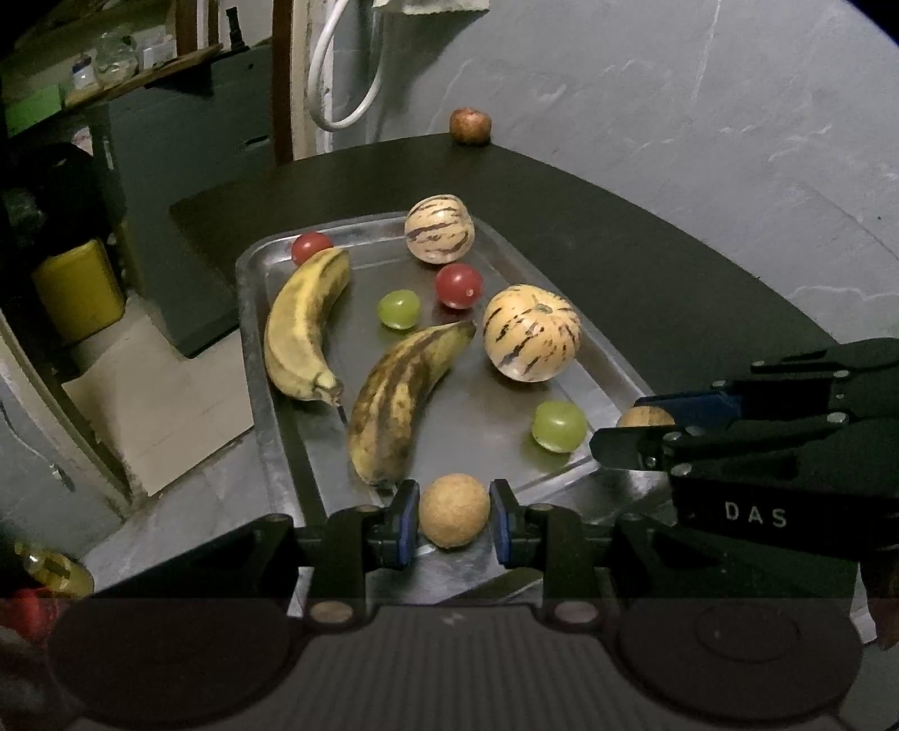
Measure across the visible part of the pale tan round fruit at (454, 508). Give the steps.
Real size ≈ 2.8 cm
Edge pixels: (454, 473), (454, 549)
Size in the image = 549 − 473 = 76 px
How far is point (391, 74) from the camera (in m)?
0.620
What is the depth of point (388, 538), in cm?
10.4
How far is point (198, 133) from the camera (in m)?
0.758
